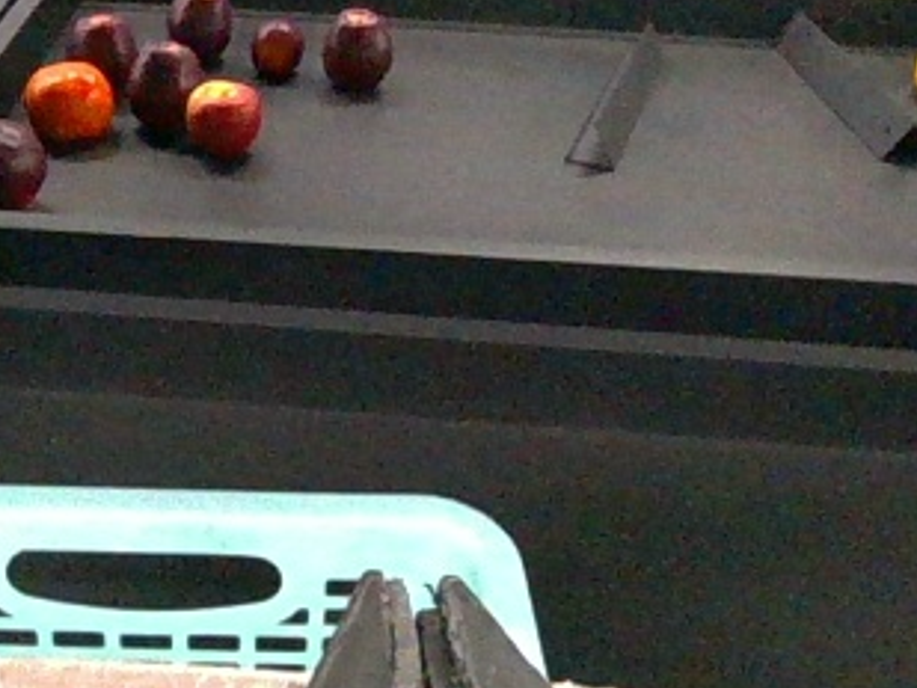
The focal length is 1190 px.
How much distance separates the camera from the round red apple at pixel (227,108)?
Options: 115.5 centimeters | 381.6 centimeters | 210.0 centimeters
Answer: 115.5 centimeters
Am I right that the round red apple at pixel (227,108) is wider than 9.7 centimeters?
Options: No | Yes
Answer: No
